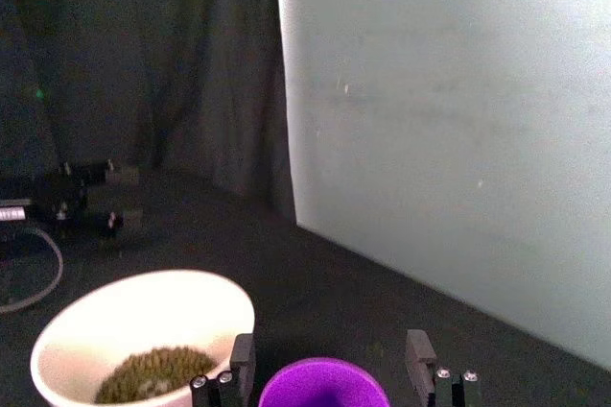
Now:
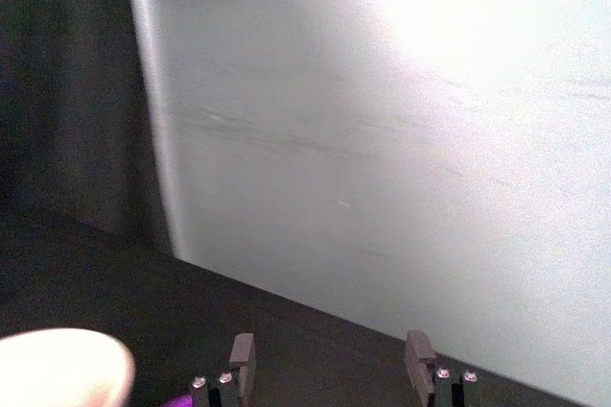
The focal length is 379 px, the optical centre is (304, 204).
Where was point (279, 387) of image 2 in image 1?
[396, 367]
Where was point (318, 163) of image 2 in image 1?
[454, 138]
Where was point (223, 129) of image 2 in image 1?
[351, 100]
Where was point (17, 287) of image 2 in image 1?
[165, 235]
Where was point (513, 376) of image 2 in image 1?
out of view
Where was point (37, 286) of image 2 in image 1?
[180, 236]
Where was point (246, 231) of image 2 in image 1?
[367, 206]
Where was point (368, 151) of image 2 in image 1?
[517, 124]
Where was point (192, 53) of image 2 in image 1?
[326, 22]
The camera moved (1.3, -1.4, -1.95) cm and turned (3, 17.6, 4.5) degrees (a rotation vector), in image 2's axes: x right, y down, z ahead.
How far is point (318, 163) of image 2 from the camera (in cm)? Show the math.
Same point in image 1: (454, 138)
Lens distortion: small
Corrected for the turn = (454, 138) rotated by (-3, -17.6, -4.5) degrees = (326, 156)
Shift in x = 326 − 318 = 8 px, too small to triangulate
Estimated depth ≈ 74.3 cm
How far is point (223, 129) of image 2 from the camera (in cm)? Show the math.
Same point in image 1: (351, 100)
Lens distortion: small
Corrected for the turn = (351, 100) rotated by (-3, -17.6, -4.5) degrees = (226, 121)
Shift in y = 121 − 129 = -8 px, too small to triangulate
Estimated depth ≈ 84.4 cm
